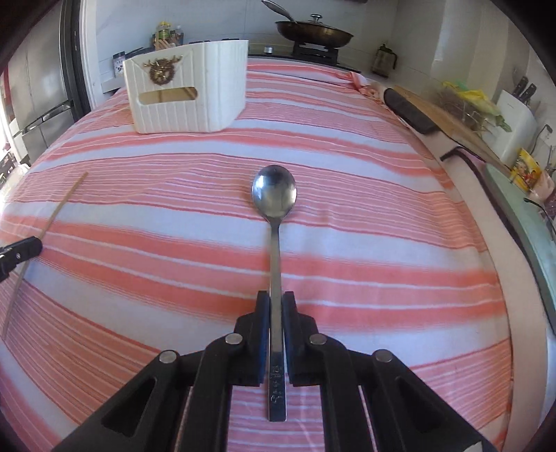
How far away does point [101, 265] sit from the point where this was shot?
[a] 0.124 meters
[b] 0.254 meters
[a]
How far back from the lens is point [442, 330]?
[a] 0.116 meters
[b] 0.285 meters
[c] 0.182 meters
[a]
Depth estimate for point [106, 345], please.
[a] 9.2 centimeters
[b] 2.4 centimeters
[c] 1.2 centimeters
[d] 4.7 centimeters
[a]
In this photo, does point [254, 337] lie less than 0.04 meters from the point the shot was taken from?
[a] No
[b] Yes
[a]
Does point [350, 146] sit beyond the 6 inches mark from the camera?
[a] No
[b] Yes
[b]
